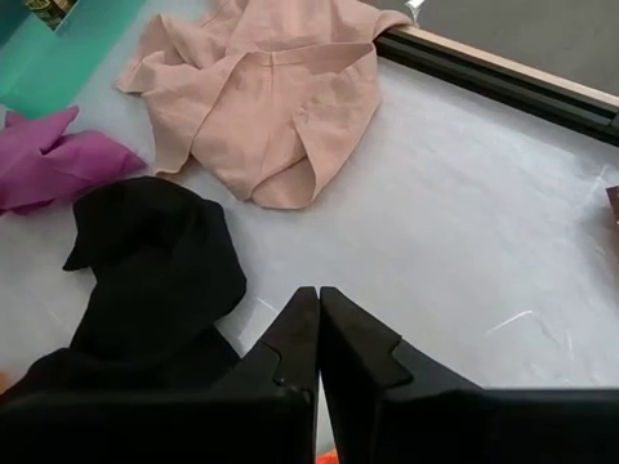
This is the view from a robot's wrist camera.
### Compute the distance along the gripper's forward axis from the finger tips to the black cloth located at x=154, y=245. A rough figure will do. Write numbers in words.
Twenty-three centimetres

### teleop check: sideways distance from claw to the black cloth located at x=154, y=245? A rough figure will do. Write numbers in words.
Left: twelve centimetres

